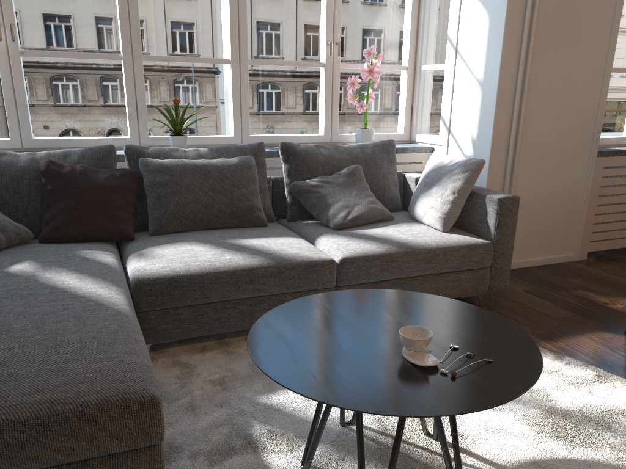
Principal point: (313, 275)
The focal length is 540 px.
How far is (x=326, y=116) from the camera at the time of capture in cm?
399

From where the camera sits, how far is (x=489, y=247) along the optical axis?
2974mm

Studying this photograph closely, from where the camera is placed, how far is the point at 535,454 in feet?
6.00

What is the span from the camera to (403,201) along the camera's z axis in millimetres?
3800

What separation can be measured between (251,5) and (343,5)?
8378 millimetres

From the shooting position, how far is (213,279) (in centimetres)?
241

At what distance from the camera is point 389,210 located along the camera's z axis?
3580 millimetres

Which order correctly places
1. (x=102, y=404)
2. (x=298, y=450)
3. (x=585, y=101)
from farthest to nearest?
(x=585, y=101) → (x=298, y=450) → (x=102, y=404)

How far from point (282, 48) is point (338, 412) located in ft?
173

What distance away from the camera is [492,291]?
3.09 m

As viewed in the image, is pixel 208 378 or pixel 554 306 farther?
pixel 554 306

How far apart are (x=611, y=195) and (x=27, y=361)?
13.3 ft

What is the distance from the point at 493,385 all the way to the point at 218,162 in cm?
218

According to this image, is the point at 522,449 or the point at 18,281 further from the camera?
the point at 18,281

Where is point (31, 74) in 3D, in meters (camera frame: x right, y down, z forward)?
(-26.76, -19.12, 51.38)

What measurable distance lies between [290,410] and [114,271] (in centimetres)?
97

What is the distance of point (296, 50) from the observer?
50038 millimetres

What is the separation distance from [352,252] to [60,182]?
1516mm

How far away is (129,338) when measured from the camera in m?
1.69

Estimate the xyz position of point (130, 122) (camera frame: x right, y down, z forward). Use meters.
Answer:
(-1.18, -0.99, 3.49)

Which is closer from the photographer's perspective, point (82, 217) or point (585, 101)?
point (82, 217)

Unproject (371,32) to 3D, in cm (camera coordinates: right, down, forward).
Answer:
(535, -2202, 4905)

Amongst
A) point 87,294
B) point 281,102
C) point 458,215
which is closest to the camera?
point 87,294
